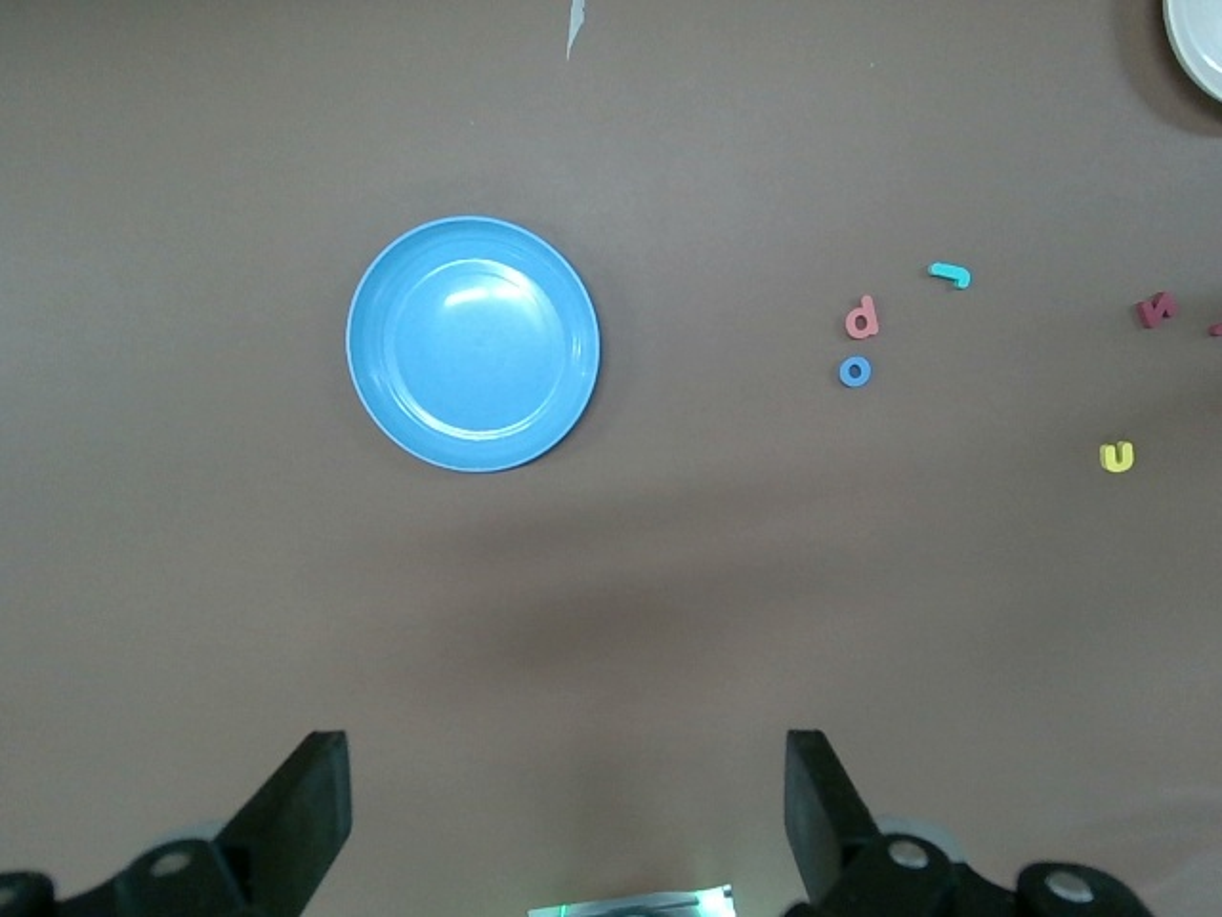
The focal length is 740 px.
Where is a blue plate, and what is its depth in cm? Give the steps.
Pixel: (474, 344)
Opposite edges: (382, 254), (565, 436)
Span in the image = √((565 - 382)² + (436 - 254)²) = 258 px
Real span ≈ 19.9 cm
Distance = focal length × real span / span in the image = 740 × 19.9 / 258 = 57.1 cm
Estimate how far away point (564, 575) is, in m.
0.639
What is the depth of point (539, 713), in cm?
66.2
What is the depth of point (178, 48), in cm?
56.3
